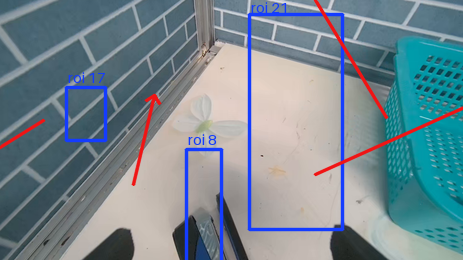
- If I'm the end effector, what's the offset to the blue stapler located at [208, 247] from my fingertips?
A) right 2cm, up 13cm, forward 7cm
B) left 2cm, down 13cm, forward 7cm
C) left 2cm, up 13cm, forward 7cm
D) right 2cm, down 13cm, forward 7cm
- B
